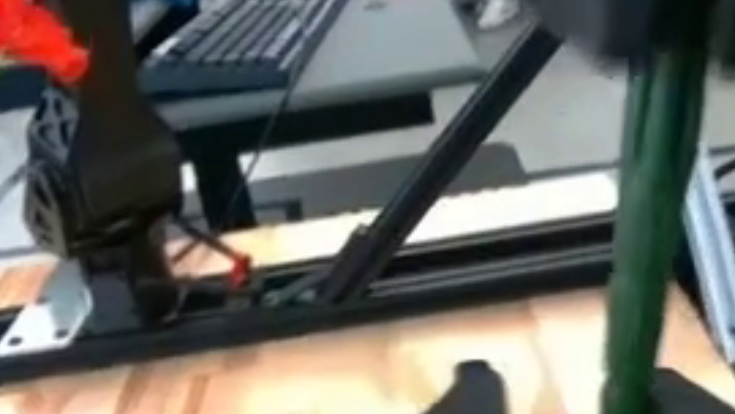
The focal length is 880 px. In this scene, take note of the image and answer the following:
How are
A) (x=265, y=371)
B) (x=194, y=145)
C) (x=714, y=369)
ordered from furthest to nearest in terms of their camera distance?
1. (x=194, y=145)
2. (x=265, y=371)
3. (x=714, y=369)

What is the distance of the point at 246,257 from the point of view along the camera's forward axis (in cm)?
62.6

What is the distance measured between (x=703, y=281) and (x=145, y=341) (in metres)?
0.357

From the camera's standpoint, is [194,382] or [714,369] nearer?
[714,369]

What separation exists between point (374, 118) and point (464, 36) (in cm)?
15.7

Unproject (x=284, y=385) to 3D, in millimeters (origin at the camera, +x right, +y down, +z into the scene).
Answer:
(-48, 109, 543)

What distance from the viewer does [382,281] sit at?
0.604 meters

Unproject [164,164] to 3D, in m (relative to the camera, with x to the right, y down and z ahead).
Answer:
(-0.124, -0.026, 0.574)

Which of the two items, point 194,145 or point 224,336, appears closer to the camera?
point 224,336

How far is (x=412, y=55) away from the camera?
94.3 cm

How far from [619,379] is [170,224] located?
0.538 meters

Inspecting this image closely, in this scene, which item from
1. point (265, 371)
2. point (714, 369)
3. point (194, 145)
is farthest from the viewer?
point (194, 145)

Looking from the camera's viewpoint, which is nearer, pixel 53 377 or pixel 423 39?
pixel 53 377

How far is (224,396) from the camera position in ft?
1.790

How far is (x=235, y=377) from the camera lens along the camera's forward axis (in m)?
0.563

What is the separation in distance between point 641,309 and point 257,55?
34.30 inches

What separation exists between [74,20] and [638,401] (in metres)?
0.441

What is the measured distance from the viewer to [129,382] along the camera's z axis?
0.578 m

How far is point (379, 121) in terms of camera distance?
2.976ft

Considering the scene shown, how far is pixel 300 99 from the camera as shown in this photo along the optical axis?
2.904 ft

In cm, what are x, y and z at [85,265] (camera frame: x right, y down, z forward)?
(-17.8, 3.9, 59.7)

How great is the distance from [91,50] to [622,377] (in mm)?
453

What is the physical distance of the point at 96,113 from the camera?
0.524 m
